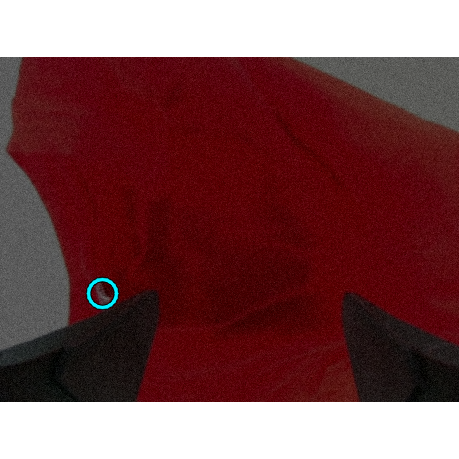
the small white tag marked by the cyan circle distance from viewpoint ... 6.7in
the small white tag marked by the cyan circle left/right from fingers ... 3.0in left
